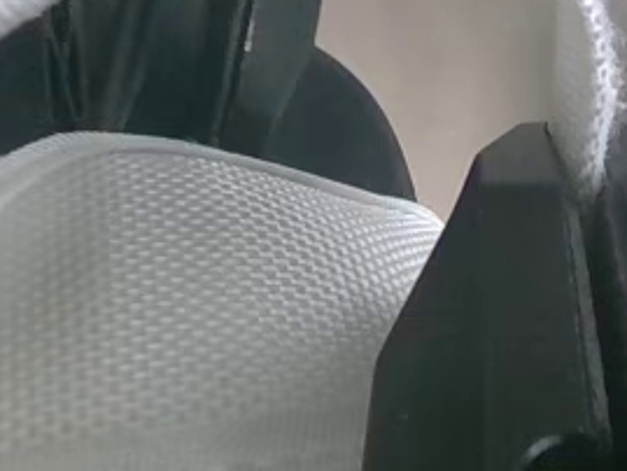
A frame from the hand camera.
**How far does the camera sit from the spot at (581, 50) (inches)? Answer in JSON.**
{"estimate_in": 3.0}

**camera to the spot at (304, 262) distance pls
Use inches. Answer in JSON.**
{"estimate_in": 3.7}

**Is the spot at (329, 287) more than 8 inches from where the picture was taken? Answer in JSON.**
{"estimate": false}

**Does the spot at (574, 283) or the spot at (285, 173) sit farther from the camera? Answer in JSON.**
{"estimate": "spot at (285, 173)"}

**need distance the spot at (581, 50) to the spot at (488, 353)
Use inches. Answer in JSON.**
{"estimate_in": 1.2}

